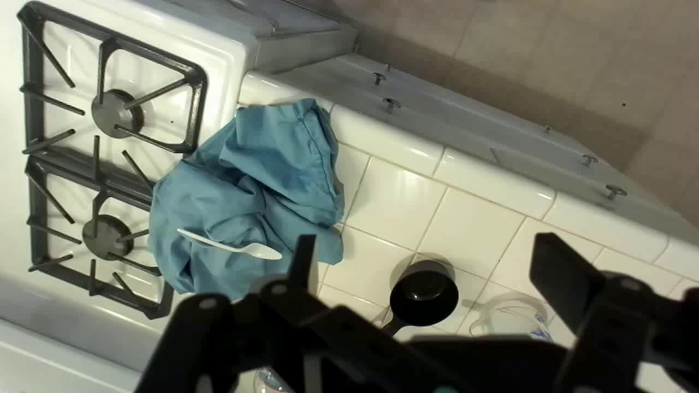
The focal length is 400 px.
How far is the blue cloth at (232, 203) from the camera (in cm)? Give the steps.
True size: about 28.1 cm
Opposite edges: (149, 214), (342, 190)
Size in the image = sqrt((342 - 149)^2 + (214 - 190)^2) = 194 px
Distance from the camera = focal length * true size / size in the image = 400 * 28.1 / 194 = 57.9 cm
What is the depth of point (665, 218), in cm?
66.7
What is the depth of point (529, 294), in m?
0.613
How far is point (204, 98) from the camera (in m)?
0.551
